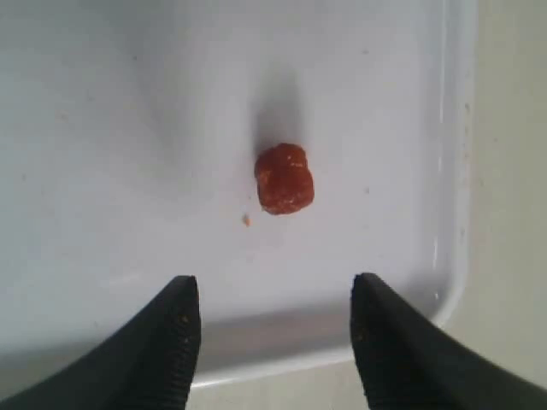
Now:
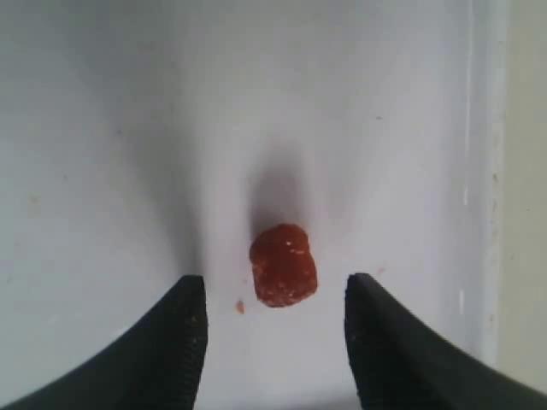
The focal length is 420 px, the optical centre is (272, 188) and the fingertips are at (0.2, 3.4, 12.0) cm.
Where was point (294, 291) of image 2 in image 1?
[295, 199]
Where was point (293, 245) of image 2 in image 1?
[293, 159]
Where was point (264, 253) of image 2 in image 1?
[268, 165]
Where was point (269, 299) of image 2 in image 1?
[273, 205]
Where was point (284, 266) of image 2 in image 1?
[285, 176]
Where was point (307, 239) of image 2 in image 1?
[305, 155]
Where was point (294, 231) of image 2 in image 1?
[293, 149]
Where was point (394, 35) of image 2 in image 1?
out of view
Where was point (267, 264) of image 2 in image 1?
[272, 174]
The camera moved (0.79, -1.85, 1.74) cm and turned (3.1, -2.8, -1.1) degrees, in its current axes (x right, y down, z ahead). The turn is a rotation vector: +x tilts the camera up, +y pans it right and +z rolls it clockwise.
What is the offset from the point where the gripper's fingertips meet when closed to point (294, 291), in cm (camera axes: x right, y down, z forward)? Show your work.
Same point in image 1: (295, 199)
Lens distortion: small
With the camera's turn undone = (295, 199) rotated by (-3.1, 2.8, 1.1) degrees = (315, 223)
Shift in y = 223 - 291 = -68 px
Pixels from centre = 223 - 188 = 35 px
Depth = (focal length * move down - pixels from centre * move ahead) / shift = (420 * (-1.85) - 35 * 1.74) / (-68) = (-777 - 60.9) / (-68) = -837.9 / (-68) = 12.3 cm
Right of the camera = (x - centre x) * depth / focal length = (294 - 272) * 12.3 / 420 = 0.6 cm
Down from the camera = (y - centre y) * depth / focal length = (291 - 188) * 12.3 / 420 = 3.0 cm
From the fingertips = (right, down, depth) - fingertips = (0.6, 3.0, 12.3) - (0.2, 3.4, 12.0) = (0.4, -0.4, 0.3) cm
Would closing now pinch that exact spot? yes
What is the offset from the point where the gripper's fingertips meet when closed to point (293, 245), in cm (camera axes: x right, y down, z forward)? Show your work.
Same point in image 1: (293, 159)
Lens distortion: small
With the camera's turn undone = (293, 159) rotated by (-3.1, 2.8, 1.1) degrees = (314, 182)
Shift in y = 182 - 245 = -63 px
Pixels from centre = 182 - 188 = -6 px
Depth = (focal length * move down - pixels from centre * move ahead) / shift = (420 * (-1.85) - (-6) * 1.74) / (-63) = (-777 - (-10.44)) / (-63) = -766.56 / (-63) = 12.2 cm
Right of the camera = (x - centre x) * depth / focal length = (293 - 272) * 12.2 / 420 = 0.6 cm
Down from the camera = (y - centre y) * depth / focal length = (245 - 188) * 12.2 / 420 = 1.7 cm
From the fingertips = (right, down, depth) - fingertips = (0.6, 1.7, 12.2) - (0.2, 3.4, 12.0) = (0.4, -1.7, 0.2) cm
Would closing now pinch that exact spot? maybe
